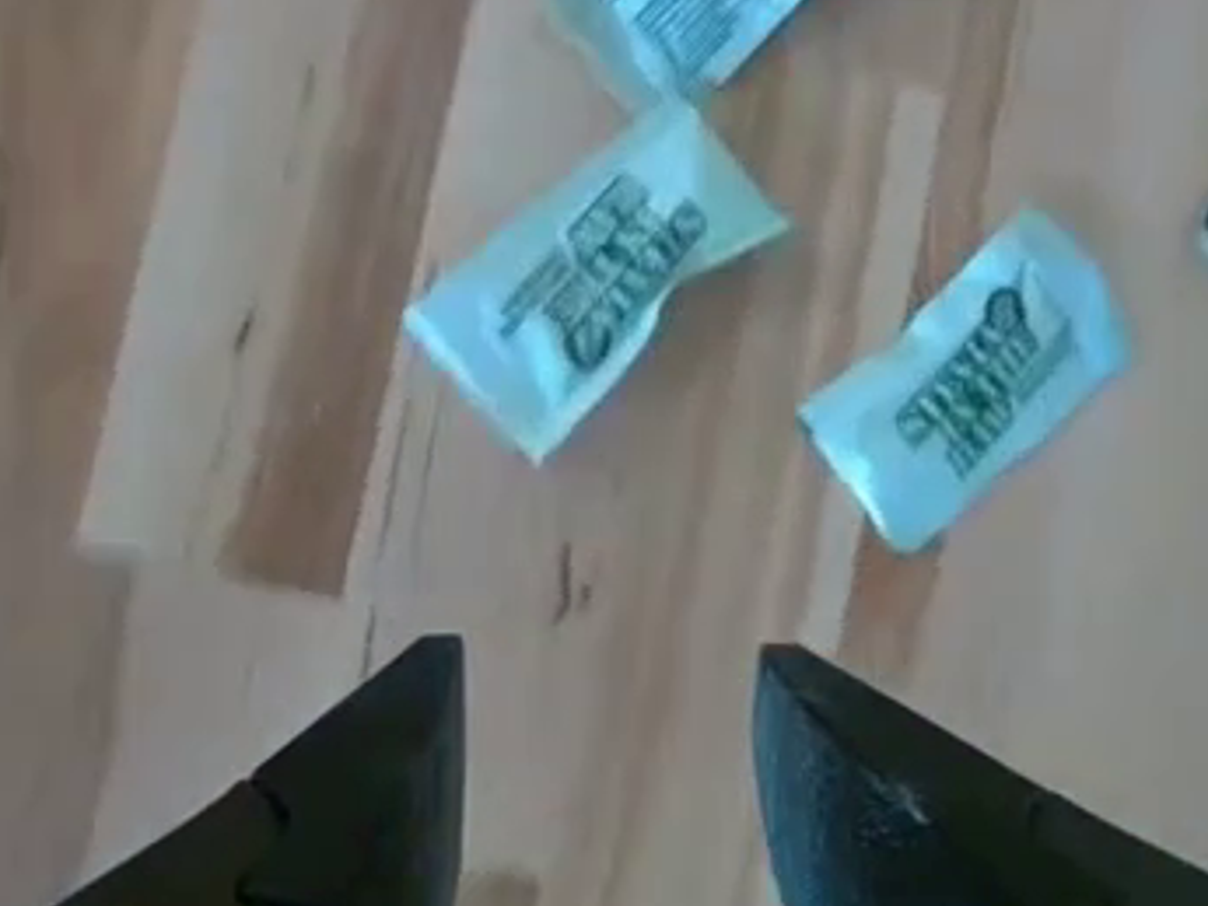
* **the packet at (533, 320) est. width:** 2.9 cm
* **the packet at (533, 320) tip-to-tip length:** 6.2 cm
